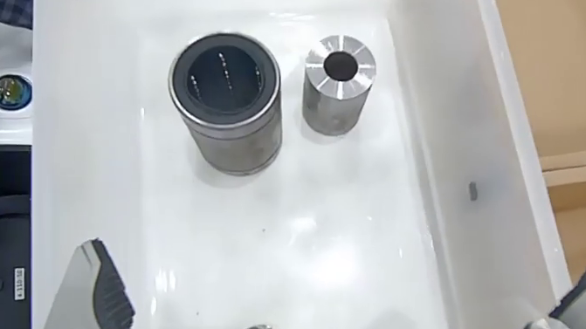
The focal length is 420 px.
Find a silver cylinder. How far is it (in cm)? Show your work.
Location: (340, 68)
Endpoints: (335, 135), (343, 34)
Apparent size = √((343 − 335)² + (135 − 34)²) = 101 px
True size ≈ 5.7 cm
Depth = focal length × true size / apparent size = 420 × 5.7 / 101 = 23.7 cm
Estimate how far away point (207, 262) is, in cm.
23.9
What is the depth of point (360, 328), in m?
0.240
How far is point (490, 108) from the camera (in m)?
0.185
